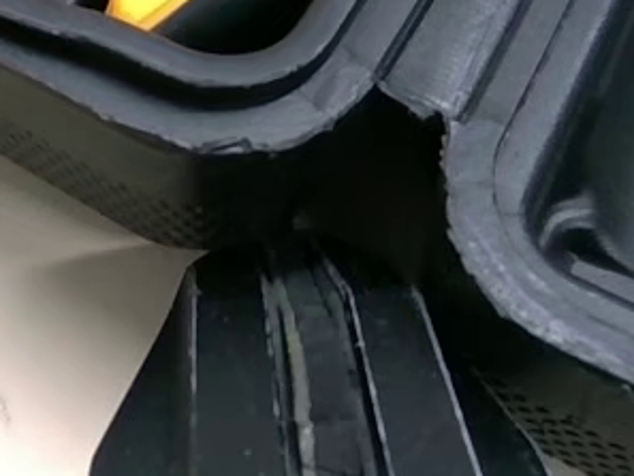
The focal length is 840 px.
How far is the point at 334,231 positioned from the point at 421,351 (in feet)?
0.061

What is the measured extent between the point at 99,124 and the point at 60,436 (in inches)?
1.54

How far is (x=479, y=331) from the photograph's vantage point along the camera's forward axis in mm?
68

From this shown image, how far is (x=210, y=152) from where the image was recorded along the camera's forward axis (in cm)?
6.5

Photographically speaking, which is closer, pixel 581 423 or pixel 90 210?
pixel 581 423

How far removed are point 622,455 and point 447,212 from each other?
27 millimetres

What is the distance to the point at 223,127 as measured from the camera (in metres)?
0.066

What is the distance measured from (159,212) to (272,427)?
0.104 feet

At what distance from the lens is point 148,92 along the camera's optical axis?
6.6 centimetres

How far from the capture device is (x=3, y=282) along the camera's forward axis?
95 millimetres

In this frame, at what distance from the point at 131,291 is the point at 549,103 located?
51 millimetres

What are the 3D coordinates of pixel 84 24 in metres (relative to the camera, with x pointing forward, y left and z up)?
(0.067, 0.019, 0.017)

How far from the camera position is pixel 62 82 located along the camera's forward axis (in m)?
0.066

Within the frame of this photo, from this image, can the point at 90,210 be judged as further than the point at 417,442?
Yes

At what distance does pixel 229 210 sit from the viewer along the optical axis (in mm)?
75

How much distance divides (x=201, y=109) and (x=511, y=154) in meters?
0.025

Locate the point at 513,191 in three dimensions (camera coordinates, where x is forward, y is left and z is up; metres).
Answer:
(0.068, -0.015, 0.004)

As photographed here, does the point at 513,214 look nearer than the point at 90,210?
Yes

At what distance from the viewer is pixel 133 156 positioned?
0.230 feet

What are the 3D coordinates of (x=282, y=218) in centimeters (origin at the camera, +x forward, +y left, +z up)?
(7.9, 0.3, 0.2)

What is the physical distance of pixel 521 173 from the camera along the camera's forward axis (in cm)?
6.9
